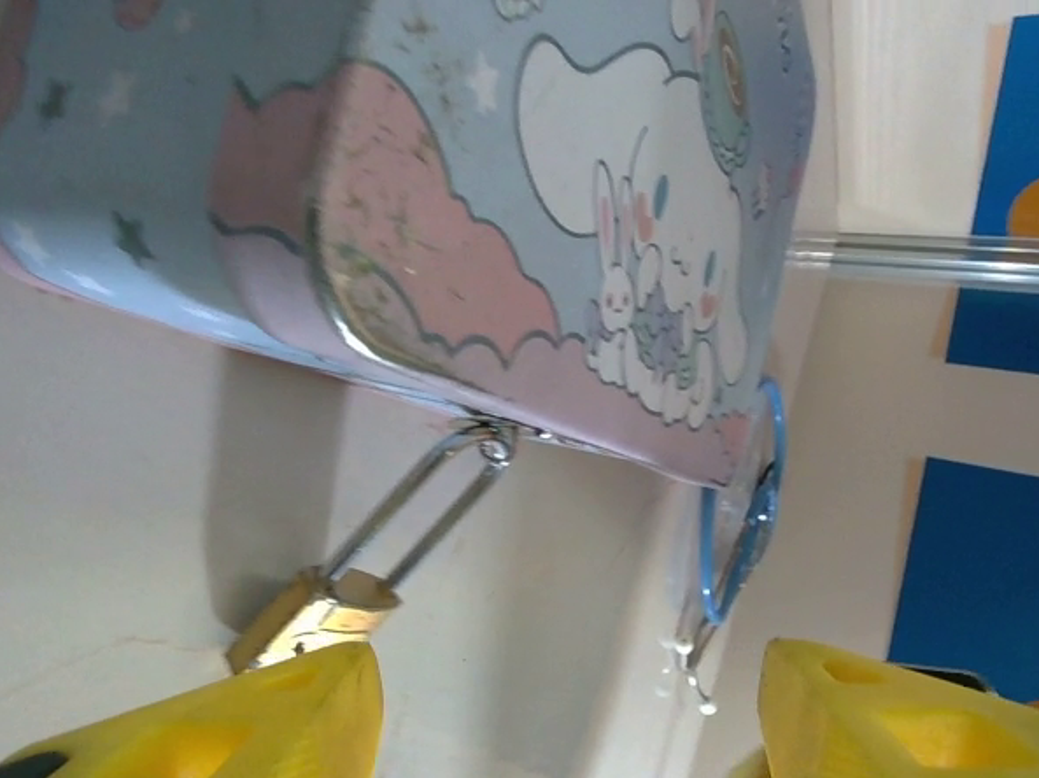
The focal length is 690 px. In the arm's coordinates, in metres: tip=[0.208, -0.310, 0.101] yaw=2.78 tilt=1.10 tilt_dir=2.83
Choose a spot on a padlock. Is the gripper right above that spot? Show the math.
Padlock: pixel (307, 621)
Spot straight below the gripper: (170, 529)
Offset right in the picture ≈ 0.011 m
Offset up in the picture ≈ -0.024 m
Picture right, in the arm's axes = (cos(yaw), sin(yaw)) = (cos(2.78), sin(2.78)) = (-0.935, 0.354)
Picture up, in the arm's axes = (-sin(yaw), cos(yaw)) = (-0.354, -0.935)
Move = offset right × picture right + offset up × picture up = 0.011 × (-0.935, 0.354) + (-0.024) × (-0.354, -0.935) = (-0.002, 0.026) m
New position = tip + move = (0.208, -0.310) + (-0.002, 0.026) = (0.206, -0.284) m
Distance to move = √((-0.002)² + 0.026²) = 0.026 m
Lined up (within 0.02 m)? 0.026 ≥ 0.02, so no
